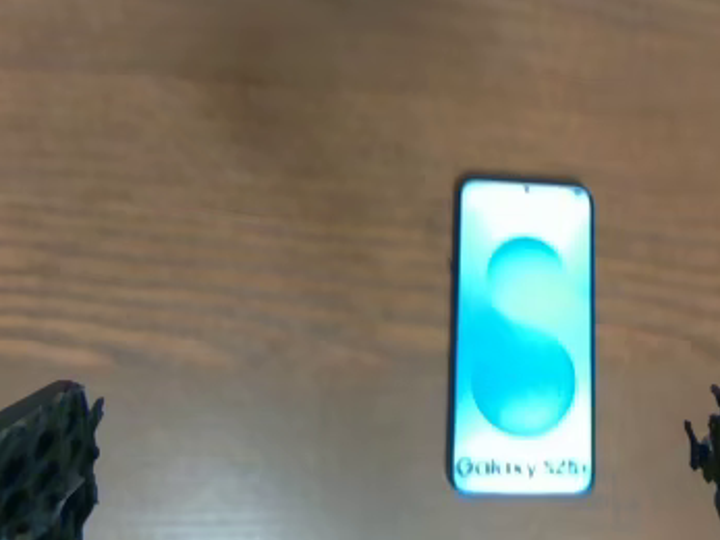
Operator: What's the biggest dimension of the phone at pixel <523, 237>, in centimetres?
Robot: 16.0 cm
